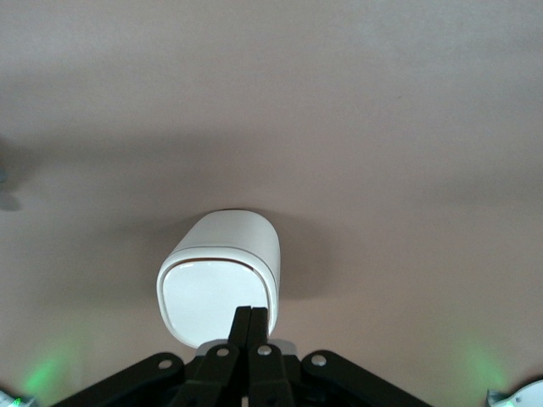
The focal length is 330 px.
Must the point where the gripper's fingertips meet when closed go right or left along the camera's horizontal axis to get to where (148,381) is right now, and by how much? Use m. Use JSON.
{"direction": "left", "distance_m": 0.027}

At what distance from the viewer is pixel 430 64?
36.7cm

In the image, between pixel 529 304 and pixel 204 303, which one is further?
pixel 529 304

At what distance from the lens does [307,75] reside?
1.255ft

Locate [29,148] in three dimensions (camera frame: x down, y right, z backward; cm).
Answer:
(-7.6, -33.9, -44.5)

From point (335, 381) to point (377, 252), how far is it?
1.287ft

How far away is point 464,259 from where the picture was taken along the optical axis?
455 millimetres

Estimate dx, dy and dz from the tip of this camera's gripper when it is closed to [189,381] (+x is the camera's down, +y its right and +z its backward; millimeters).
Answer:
(-5, -14, 66)

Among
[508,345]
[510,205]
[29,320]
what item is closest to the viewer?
[510,205]

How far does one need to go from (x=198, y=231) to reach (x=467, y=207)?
0.348 metres

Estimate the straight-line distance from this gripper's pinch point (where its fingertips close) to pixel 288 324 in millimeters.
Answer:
396

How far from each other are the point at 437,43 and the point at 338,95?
119 mm

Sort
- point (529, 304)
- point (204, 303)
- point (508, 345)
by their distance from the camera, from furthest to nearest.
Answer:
1. point (508, 345)
2. point (529, 304)
3. point (204, 303)

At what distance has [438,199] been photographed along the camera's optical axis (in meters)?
0.426

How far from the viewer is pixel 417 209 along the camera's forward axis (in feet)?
1.422

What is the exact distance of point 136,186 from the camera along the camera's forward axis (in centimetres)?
45.3

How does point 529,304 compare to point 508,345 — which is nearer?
point 529,304

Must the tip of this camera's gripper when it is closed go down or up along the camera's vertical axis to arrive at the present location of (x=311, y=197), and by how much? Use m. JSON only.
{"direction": "up", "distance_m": 0.063}

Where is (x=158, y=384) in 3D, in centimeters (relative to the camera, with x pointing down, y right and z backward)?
(5.3, -3.4, -9.5)

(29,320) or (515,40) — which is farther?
(29,320)

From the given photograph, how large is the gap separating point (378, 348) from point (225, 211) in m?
0.336

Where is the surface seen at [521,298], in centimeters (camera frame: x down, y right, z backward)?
(13.7, 35.8, -47.1)

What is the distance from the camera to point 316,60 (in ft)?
1.233

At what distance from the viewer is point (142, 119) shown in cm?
41.8

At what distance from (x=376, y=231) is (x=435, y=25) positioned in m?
0.254

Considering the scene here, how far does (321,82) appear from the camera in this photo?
38.4 cm

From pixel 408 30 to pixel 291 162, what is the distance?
7.80 inches
